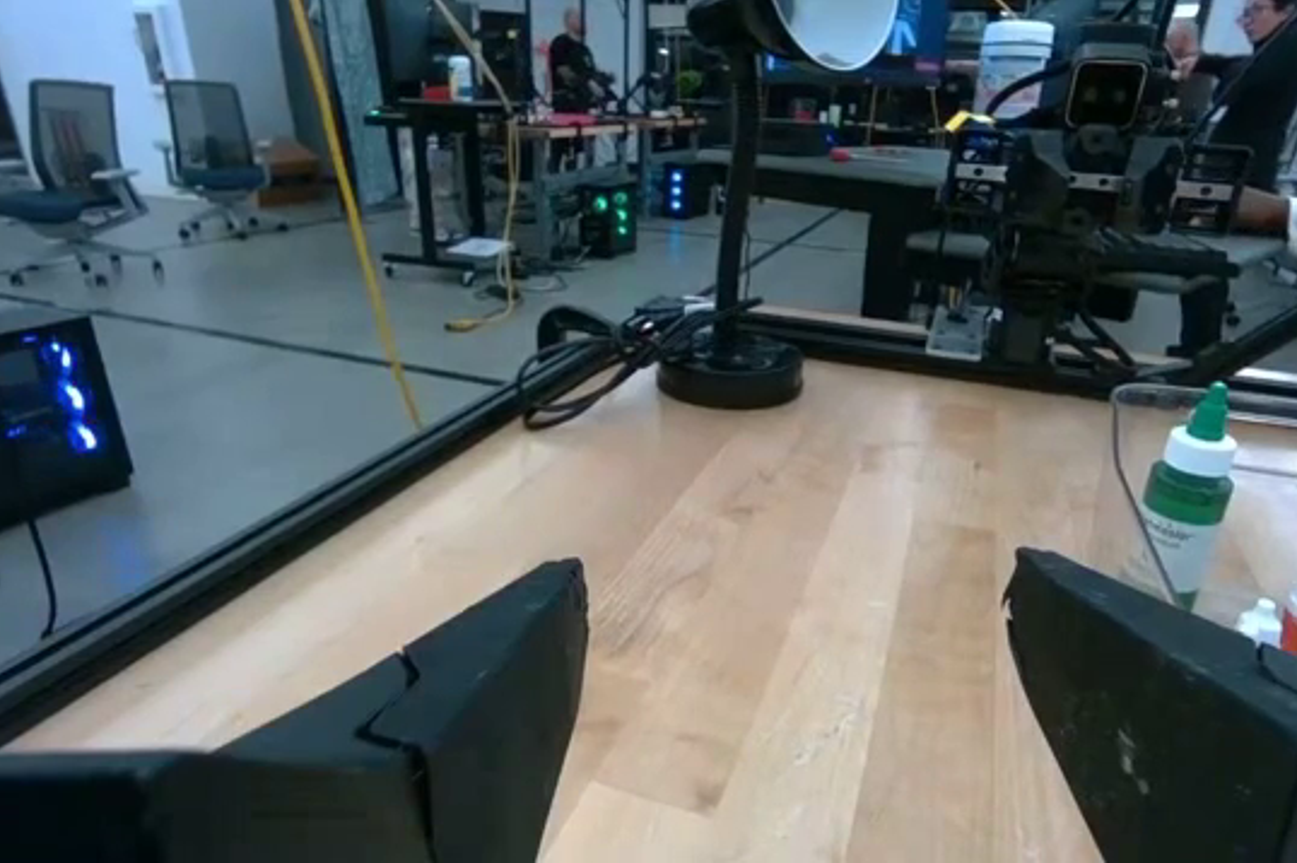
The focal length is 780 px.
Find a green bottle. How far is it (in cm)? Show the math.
Position in the image: (1187, 492)
Opposite edges: (1164, 574), (1219, 384)
Size in pixels = √((1219 − 1164)² + (574 − 384)²) = 198 px
Physical size ≈ 9.2 cm
Distance from the camera = focal length × physical size / size in pixels = 780 × 9.2 / 198 = 36.2 cm
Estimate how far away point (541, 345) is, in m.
0.77
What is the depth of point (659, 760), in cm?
30.4
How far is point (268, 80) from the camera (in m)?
5.20
